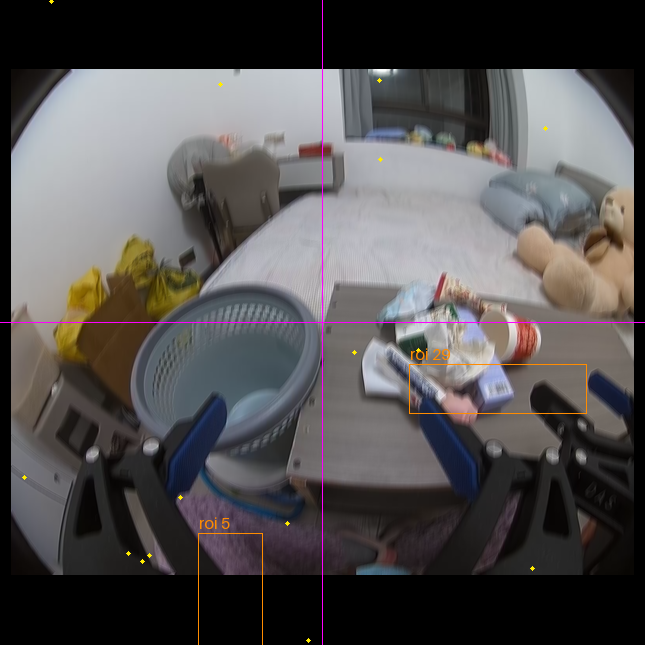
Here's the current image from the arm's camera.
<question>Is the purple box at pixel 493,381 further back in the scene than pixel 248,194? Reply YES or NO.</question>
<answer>NO</answer>
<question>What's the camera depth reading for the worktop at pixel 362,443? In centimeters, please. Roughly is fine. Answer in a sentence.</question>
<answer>The worktop at pixel 362,443 sits about 21 centimetres away.</answer>
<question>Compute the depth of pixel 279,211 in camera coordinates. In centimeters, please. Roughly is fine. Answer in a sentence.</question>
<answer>That's 123 centimetres.</answer>
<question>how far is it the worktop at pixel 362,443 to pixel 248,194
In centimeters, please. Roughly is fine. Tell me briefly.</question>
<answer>roughly 132 centimetres</answer>
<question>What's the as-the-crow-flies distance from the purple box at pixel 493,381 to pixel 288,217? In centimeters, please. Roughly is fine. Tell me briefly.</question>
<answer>Looks like 103 centimetres.</answer>
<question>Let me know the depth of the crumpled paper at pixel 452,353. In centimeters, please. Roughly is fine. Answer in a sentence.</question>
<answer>The camera is 21 centimetres from the crumpled paper at pixel 452,353.</answer>
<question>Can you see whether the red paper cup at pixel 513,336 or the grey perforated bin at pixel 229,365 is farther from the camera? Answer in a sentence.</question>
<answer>I think the grey perforated bin.</answer>
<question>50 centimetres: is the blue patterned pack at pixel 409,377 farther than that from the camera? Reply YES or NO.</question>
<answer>NO</answer>
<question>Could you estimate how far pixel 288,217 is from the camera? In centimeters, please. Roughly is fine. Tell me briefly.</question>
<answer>Maybe 102 centimetres.</answer>
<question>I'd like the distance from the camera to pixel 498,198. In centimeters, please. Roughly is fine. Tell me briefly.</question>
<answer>Close to 105 centimetres.</answer>
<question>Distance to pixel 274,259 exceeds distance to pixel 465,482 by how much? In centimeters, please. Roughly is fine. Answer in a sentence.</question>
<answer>Pixel 274,259 sits 64 centimetres further back.</answer>
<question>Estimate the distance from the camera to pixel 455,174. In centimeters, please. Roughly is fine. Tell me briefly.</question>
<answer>Roughly 134 centimetres.</answer>
